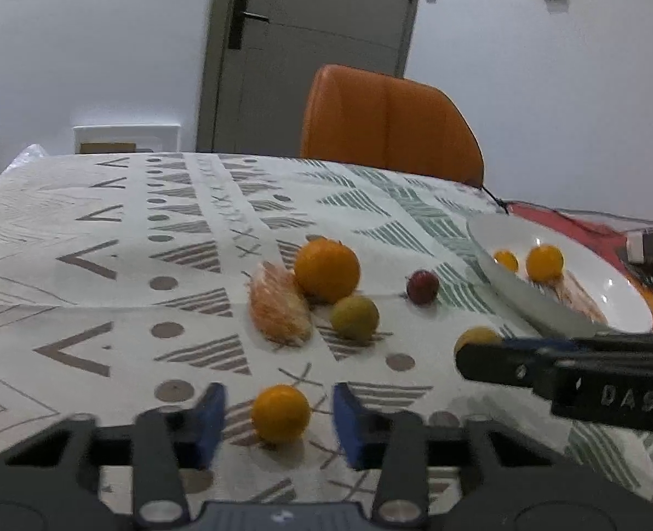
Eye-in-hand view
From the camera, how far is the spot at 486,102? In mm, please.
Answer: approximately 1257 millimeters
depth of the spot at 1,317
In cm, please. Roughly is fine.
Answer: approximately 18 centimeters
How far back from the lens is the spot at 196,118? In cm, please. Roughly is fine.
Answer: approximately 154 centimeters
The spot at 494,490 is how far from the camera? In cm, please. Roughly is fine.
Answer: approximately 6 centimeters
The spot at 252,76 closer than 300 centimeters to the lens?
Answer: yep
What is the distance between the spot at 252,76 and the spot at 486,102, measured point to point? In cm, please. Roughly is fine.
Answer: approximately 92 centimeters
